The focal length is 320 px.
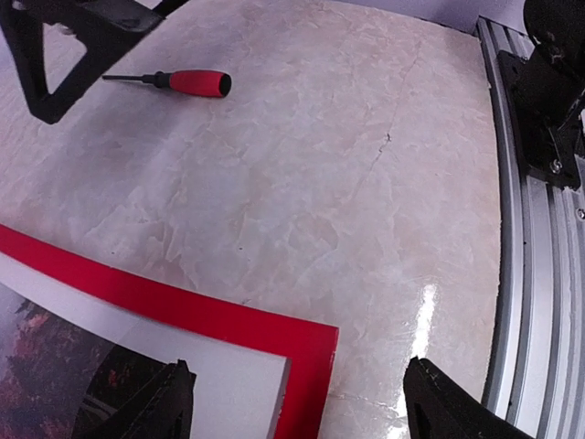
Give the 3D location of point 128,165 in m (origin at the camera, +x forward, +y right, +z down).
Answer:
(0.228, -0.129, -0.042)

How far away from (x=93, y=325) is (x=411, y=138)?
0.842 feet

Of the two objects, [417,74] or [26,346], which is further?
[417,74]

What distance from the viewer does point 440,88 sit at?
269 mm

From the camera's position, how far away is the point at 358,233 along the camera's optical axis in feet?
0.649

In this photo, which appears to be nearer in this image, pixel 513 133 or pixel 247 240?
pixel 247 240

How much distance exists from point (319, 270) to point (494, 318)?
11.9 cm

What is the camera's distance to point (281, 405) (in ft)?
0.457

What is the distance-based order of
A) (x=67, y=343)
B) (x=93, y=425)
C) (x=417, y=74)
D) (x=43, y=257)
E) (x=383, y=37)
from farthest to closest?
(x=383, y=37) → (x=417, y=74) → (x=43, y=257) → (x=67, y=343) → (x=93, y=425)

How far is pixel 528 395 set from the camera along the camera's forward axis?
0.461ft

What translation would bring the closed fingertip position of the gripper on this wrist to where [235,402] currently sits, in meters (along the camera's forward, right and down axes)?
(0.051, -0.031, 0.042)

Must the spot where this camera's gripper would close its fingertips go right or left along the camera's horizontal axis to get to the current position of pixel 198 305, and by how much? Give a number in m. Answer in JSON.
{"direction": "left", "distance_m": 0.050}

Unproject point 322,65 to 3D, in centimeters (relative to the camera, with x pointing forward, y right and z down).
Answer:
(28.3, 2.7, -14.7)

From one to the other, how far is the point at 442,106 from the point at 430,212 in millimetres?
118

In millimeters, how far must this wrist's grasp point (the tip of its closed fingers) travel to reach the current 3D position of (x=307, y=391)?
56

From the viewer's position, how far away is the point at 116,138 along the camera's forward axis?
0.244 meters

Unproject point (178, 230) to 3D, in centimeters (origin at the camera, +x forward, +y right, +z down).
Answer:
(20.1, -7.4, 0.6)

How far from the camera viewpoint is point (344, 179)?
0.713 feet

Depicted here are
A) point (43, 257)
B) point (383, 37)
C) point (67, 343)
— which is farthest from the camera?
point (383, 37)

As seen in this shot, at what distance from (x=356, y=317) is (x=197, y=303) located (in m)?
0.087

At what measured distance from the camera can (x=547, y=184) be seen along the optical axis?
215 mm

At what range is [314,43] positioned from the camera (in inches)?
11.94

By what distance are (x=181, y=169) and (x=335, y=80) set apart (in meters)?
0.156

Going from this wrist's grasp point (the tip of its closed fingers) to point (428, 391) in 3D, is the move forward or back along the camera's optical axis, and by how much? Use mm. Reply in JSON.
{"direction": "back", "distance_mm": 20}

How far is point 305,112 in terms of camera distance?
25.0cm

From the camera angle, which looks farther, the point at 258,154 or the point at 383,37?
the point at 383,37

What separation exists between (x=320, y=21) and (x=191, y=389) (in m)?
0.378
